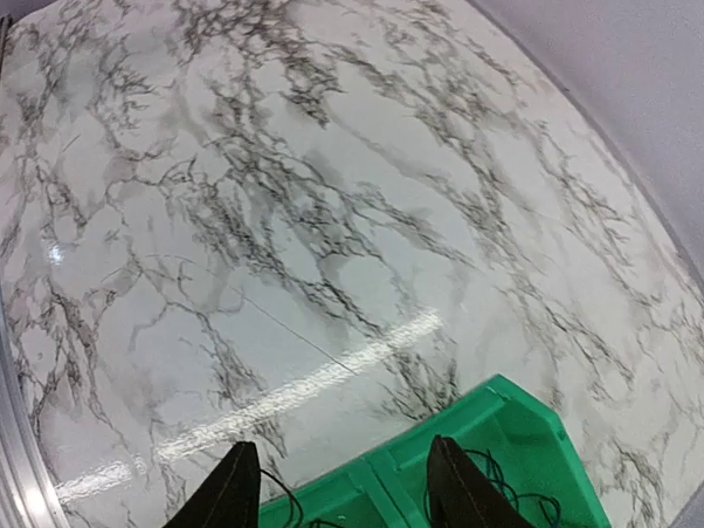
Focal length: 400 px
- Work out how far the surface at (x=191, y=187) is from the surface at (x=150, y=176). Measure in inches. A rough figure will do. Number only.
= 2
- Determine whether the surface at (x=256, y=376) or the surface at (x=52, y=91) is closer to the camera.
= surface at (x=256, y=376)
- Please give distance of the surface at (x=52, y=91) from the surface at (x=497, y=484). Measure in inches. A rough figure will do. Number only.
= 26
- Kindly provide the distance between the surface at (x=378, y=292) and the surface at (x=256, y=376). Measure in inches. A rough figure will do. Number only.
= 5
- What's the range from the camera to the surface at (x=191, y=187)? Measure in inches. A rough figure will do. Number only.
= 14
